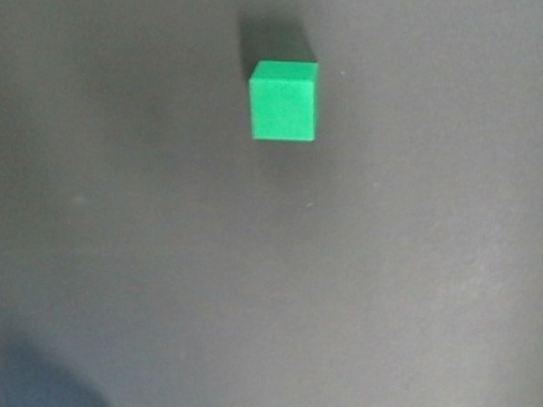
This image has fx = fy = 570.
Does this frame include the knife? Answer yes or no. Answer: No.
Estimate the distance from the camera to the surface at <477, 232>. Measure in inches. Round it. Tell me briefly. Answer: Around 15 inches.
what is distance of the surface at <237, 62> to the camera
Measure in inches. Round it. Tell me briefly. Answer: Close to 14 inches.
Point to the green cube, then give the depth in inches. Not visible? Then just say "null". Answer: <283, 100>, 13 inches
